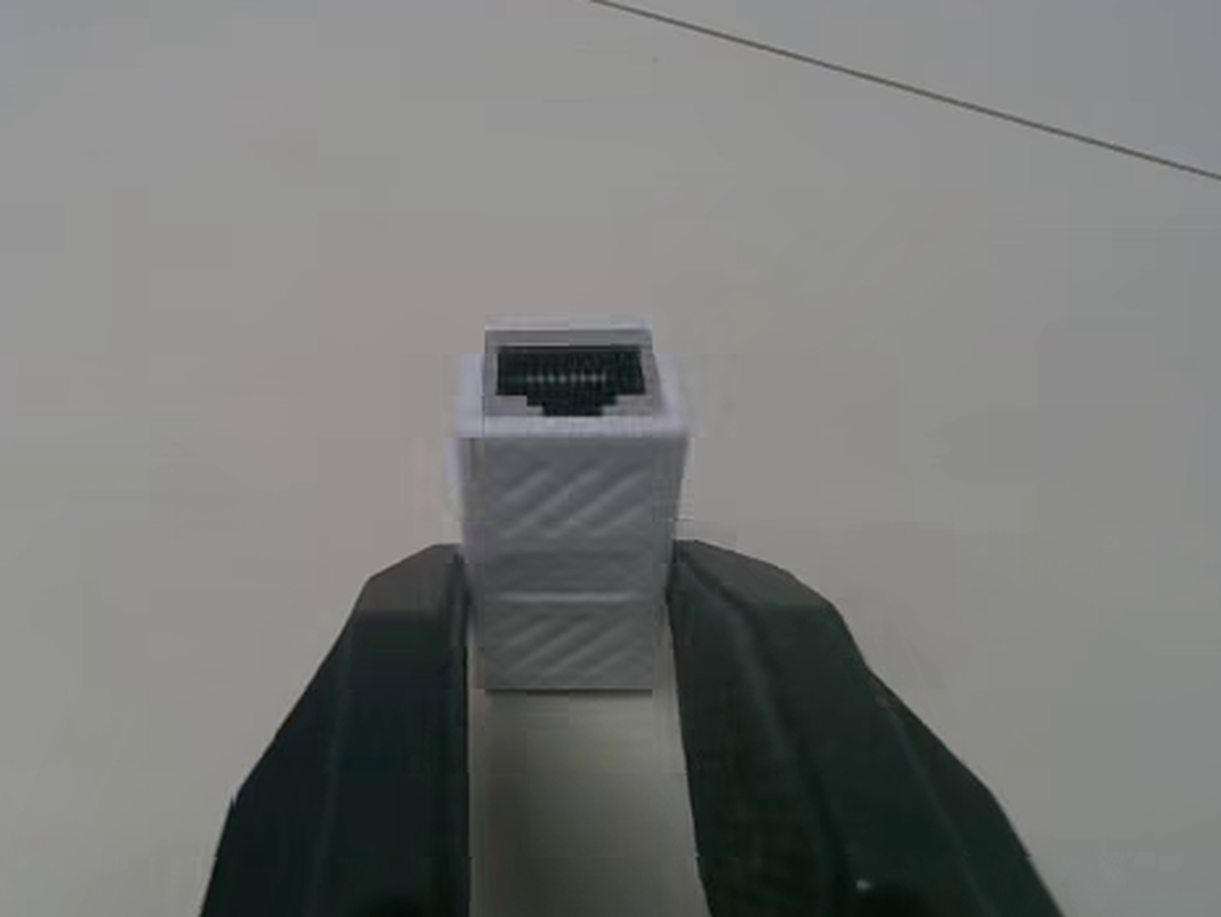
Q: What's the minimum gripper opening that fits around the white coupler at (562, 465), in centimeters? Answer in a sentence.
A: I'd say 1.9 centimetres.
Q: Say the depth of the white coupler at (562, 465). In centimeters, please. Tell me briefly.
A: Approximately 8.8 centimetres.
